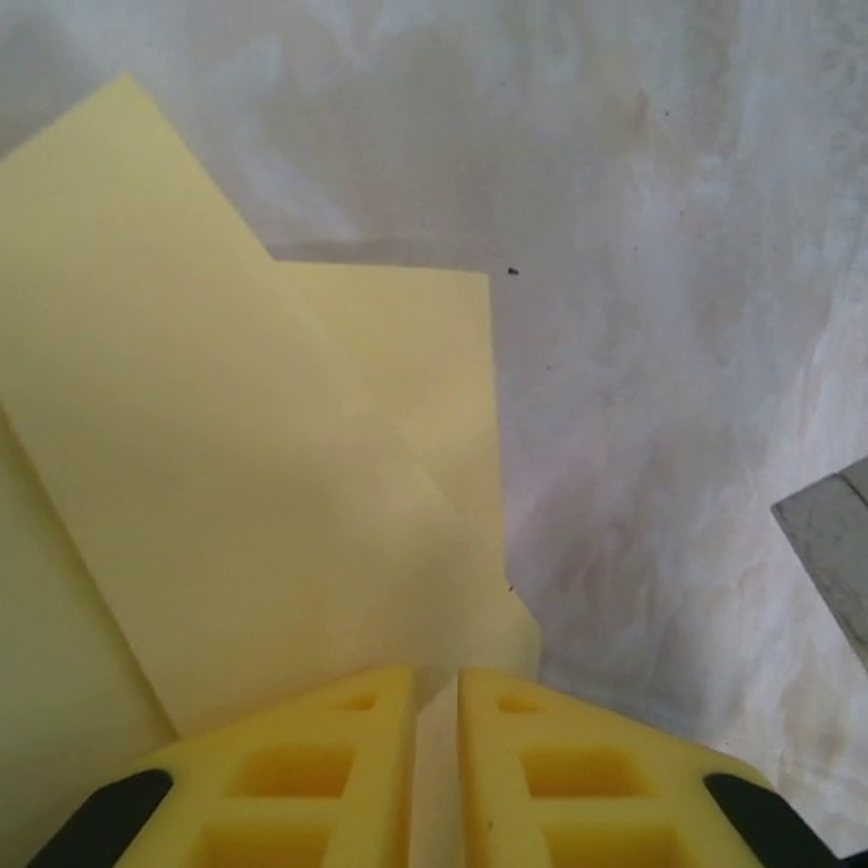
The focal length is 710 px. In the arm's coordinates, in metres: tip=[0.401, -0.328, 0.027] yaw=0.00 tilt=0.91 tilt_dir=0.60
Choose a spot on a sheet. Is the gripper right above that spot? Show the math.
Sheet: at (136, 452)
Going straight down, the gripper lands at: (393, 684)
Gap right in the image: about -0.037 m
Gap up in the image: about 0.033 m
Image right, in the arm's axes = (cos(yaw), sin(yaw)) = (cos(0.00), sin(0.00)) = (1.000, 0.000)
Image up, in the arm's axes = (-sin(yaw), cos(yaw)) = (0.000, 1.000)
Move = gap right * image right + gap up * image up = -0.037 * (1.000, 0.000) + 0.033 * (0.000, 1.000) = (-0.037, 0.033) m
Goal = tip + move = (0.401, -0.328) + (-0.037, 0.033) = (0.364, -0.295) m
Distance to move = sqrt((-0.037)^2 + 0.033^2) = 0.050 m
Lined up (within 0.02 m)? 0.050 >= 0.02, so no
